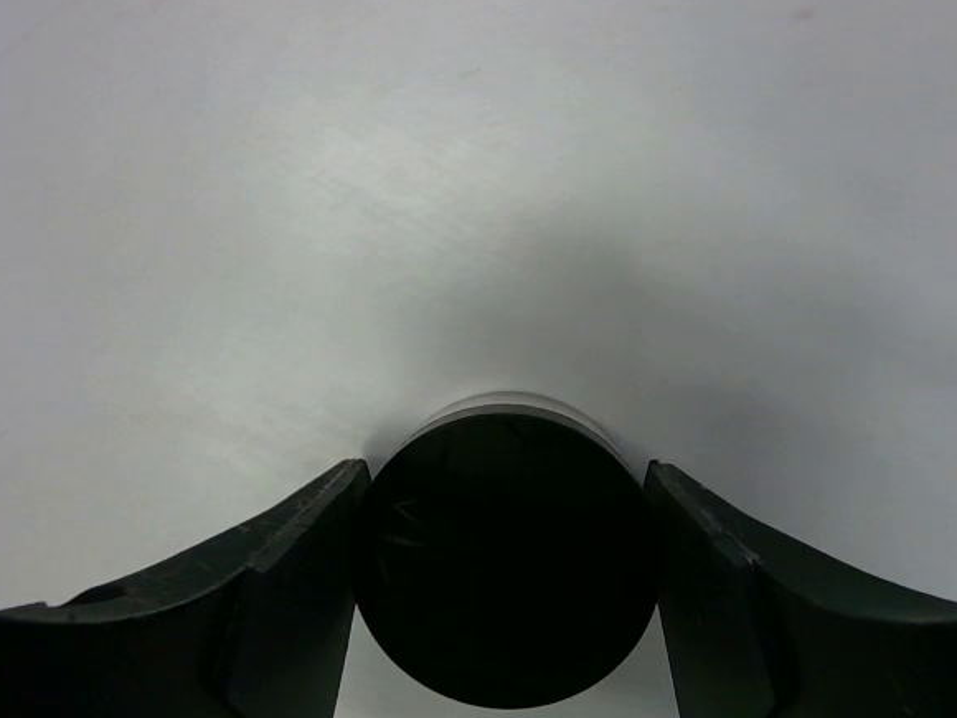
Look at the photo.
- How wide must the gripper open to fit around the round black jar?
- 5.8 cm
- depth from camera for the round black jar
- 12.2 cm
